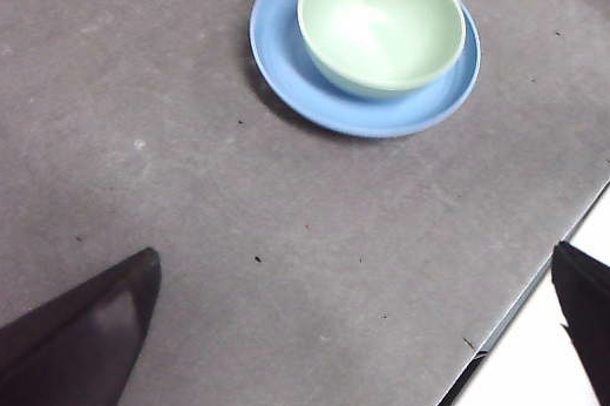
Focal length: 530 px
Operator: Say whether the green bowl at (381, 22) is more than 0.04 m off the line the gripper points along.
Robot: no
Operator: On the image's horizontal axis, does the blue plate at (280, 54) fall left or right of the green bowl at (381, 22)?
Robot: left
